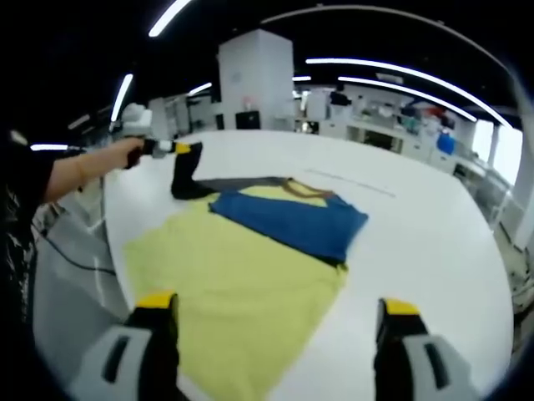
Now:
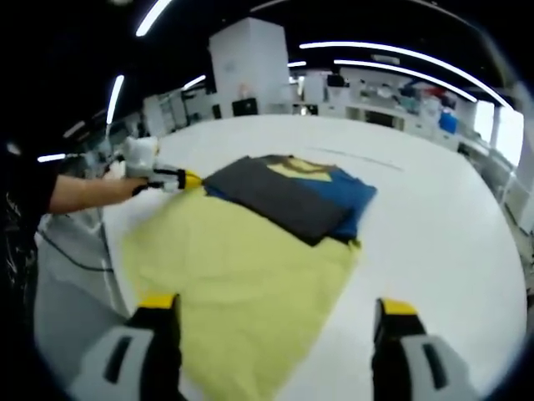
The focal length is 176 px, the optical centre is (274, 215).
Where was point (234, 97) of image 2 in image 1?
[238, 108]
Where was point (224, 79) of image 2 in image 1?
[229, 89]
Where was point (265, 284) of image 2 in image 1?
[262, 299]
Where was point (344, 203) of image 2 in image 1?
[336, 228]
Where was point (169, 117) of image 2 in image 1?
[173, 121]
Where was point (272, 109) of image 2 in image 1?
[274, 124]
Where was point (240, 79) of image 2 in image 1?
[245, 91]
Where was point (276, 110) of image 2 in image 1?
[278, 126]
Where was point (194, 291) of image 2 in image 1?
[197, 301]
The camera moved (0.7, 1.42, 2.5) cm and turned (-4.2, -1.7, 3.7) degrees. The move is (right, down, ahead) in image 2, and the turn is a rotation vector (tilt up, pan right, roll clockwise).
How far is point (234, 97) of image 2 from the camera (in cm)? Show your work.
In image 1: (238, 108)
Lens distortion: too large to triangulate
Depth: about 248.2 cm
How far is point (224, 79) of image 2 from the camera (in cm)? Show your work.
In image 1: (229, 89)
Lens distortion: too large to triangulate
Depth: about 234.3 cm
